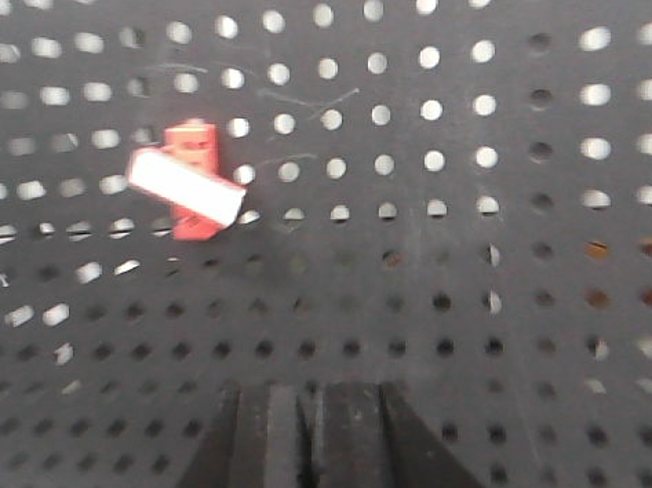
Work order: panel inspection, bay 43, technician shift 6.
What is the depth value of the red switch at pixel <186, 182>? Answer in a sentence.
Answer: Seen from the camera, the red switch at pixel <186, 182> lies at a depth of 218 mm.
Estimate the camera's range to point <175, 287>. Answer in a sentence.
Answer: Point <175, 287> sits 245 mm from the camera.
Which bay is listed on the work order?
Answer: Bay 43
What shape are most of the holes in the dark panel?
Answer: Round
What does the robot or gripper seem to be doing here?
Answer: It seems to be approaching a small object on a perforated surface.
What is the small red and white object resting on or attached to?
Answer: A dark perforated panel
